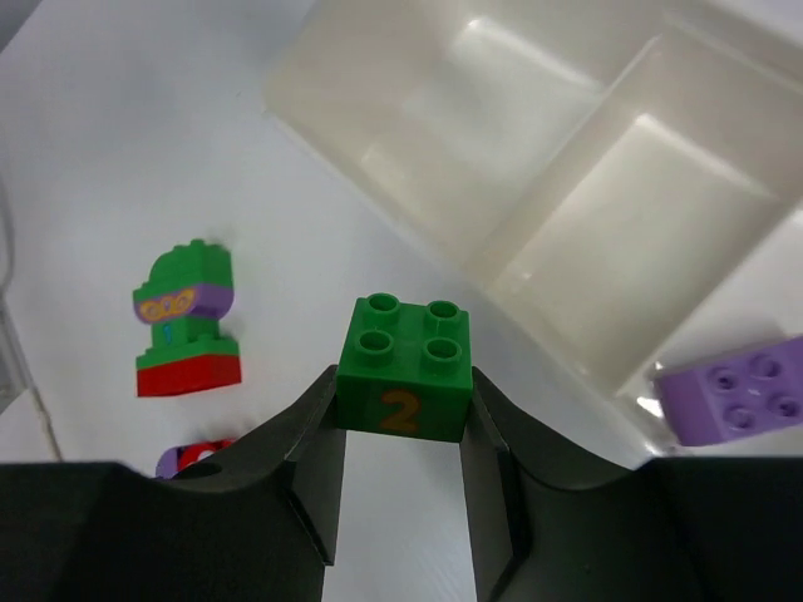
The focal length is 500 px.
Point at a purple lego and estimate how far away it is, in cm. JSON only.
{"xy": [745, 394], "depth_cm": 19.6}
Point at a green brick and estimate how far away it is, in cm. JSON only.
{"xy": [403, 381], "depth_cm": 11.3}
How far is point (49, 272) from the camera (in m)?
0.433
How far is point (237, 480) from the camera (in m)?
0.065
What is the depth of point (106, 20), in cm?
45.1
